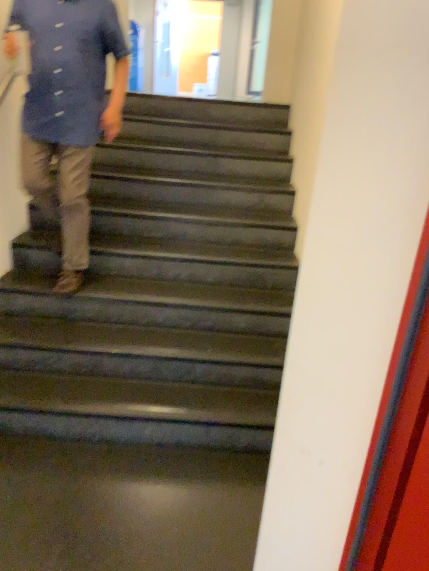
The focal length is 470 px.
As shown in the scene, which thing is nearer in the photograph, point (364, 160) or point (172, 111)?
point (364, 160)

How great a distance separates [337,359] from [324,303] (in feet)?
0.34

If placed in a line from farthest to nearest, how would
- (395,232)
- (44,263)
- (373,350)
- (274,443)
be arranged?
(44,263), (274,443), (373,350), (395,232)

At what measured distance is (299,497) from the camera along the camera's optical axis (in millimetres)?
1007

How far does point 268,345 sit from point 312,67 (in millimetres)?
1667

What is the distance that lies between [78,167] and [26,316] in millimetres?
845

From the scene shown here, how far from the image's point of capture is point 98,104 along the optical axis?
2297 mm

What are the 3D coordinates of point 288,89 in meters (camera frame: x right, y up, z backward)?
(0.61, 1.55, -3.85)

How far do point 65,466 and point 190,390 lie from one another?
25.7 inches

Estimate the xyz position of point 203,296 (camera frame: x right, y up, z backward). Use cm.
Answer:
(-6, -10, -261)

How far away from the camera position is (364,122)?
754mm

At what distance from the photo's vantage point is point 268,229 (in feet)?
9.49

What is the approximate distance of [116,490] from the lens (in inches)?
75.3

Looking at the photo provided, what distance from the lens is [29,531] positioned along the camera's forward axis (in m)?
1.71

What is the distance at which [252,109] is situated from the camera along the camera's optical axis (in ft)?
12.2

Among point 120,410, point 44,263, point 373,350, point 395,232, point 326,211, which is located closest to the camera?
point 395,232

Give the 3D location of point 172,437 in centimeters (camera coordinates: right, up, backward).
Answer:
(-19, -73, -217)

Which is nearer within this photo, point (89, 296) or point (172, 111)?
point (89, 296)

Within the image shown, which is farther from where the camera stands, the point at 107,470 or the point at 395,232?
the point at 107,470

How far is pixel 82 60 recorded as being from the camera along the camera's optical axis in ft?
7.17

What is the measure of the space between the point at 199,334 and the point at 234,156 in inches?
57.4

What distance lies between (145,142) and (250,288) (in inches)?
56.7

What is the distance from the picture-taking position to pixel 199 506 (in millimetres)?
1863
